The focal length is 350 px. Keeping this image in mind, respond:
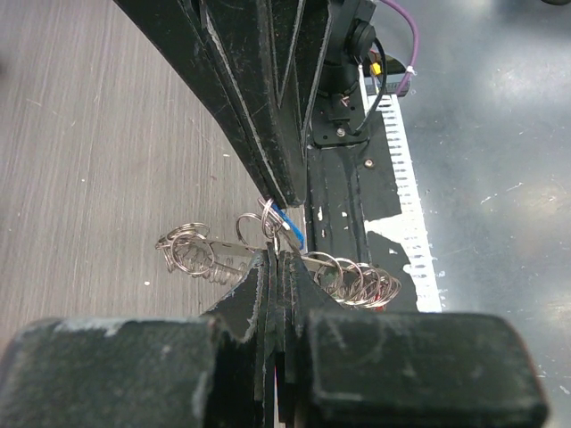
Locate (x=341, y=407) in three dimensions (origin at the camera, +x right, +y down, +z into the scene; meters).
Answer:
(0.005, 0.018, 0.033)

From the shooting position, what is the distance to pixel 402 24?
509 mm

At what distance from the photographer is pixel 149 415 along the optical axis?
2.8 cm

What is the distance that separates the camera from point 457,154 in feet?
1.420

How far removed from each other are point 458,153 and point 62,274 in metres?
0.506

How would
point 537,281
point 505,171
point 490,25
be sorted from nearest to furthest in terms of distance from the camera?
point 537,281, point 505,171, point 490,25

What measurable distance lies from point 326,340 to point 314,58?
0.406 feet

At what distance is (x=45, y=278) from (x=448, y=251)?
47.7cm

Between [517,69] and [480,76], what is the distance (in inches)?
1.99

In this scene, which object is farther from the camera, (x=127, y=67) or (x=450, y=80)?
(x=127, y=67)

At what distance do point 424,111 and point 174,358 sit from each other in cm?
49.0

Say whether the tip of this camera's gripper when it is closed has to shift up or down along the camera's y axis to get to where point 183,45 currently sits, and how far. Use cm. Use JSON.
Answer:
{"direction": "up", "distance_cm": 6.7}

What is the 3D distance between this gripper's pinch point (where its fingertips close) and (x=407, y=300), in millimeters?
276

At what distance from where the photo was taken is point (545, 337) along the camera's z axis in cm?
35.7

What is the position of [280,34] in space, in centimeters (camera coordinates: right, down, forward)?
(-0.2, -6.0, 11.6)

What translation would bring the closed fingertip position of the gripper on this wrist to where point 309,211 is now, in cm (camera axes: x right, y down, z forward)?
(3.1, -2.3, 27.5)

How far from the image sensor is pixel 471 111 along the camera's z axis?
17.75 inches

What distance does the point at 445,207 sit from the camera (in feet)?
1.351

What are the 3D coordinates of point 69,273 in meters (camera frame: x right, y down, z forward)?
(-0.262, 0.069, 0.419)

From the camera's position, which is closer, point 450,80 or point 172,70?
point 450,80

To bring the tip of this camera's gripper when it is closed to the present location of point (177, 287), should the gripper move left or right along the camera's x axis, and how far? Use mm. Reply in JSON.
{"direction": "left", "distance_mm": 123}

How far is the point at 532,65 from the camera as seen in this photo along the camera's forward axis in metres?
0.467

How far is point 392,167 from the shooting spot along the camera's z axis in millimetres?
433

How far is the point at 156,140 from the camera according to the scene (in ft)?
1.554

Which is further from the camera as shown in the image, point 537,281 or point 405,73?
point 405,73

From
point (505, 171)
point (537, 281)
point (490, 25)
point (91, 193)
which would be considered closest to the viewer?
point (537, 281)

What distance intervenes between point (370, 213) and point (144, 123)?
329 mm
